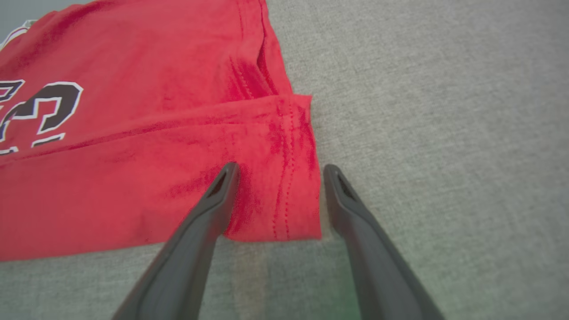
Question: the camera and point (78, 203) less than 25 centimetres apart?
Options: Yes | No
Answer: Yes

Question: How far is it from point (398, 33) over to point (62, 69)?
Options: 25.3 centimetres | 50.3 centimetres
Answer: 25.3 centimetres

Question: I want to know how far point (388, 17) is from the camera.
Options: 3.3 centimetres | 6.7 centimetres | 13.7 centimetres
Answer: 13.7 centimetres

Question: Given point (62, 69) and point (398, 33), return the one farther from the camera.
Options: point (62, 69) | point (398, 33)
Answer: point (62, 69)

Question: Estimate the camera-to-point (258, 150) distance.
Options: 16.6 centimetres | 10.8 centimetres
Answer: 10.8 centimetres

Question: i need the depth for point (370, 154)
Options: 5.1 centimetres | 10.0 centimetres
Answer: 10.0 centimetres

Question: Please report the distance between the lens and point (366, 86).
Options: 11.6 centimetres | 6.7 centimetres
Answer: 11.6 centimetres

